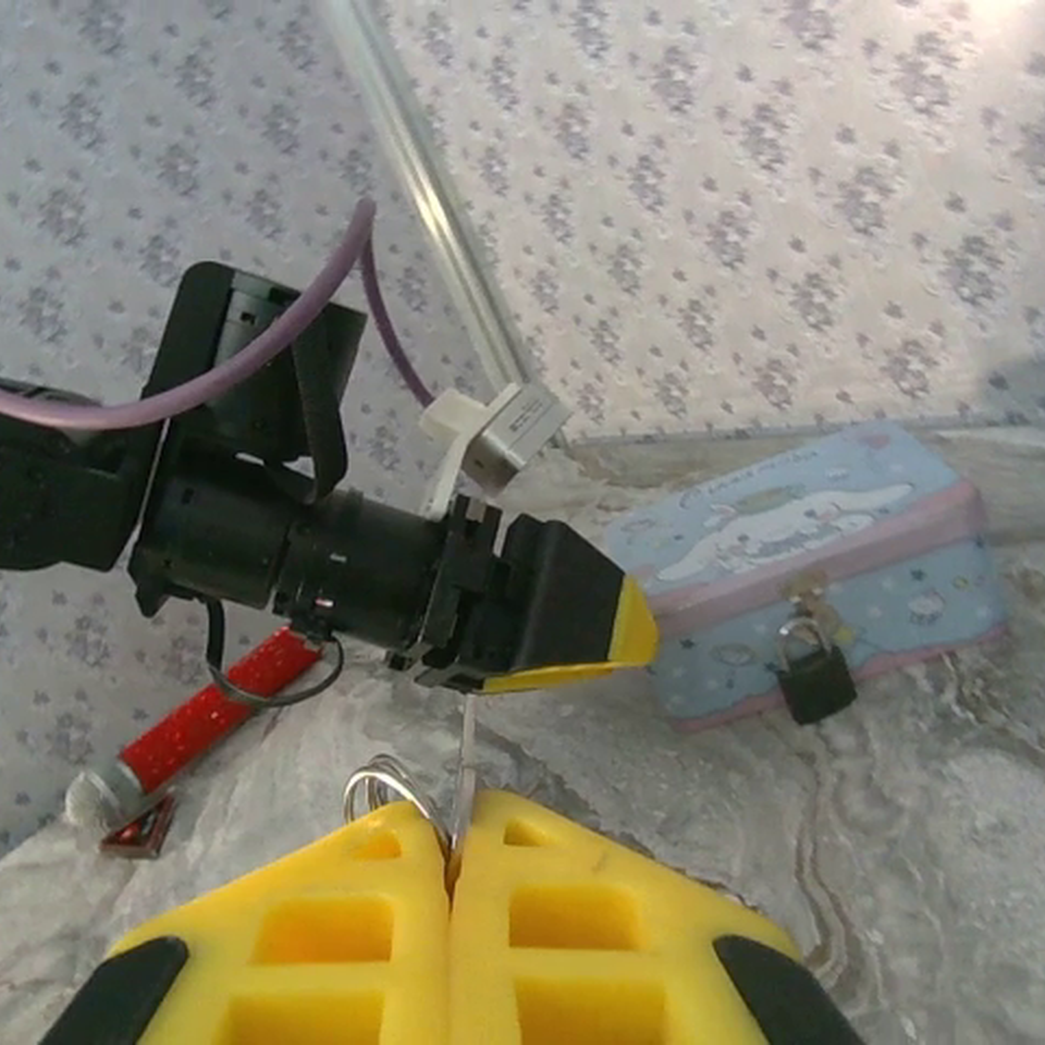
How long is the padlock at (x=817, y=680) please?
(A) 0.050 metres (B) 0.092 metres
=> (A)
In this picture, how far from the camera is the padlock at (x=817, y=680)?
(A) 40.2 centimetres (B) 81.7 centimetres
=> (A)
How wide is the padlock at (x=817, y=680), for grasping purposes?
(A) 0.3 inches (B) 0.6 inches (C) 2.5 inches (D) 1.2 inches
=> (D)
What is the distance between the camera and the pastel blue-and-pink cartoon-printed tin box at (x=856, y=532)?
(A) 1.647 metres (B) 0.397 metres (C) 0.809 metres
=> (B)
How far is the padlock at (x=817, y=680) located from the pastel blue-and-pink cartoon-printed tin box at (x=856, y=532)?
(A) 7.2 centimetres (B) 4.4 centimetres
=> (A)
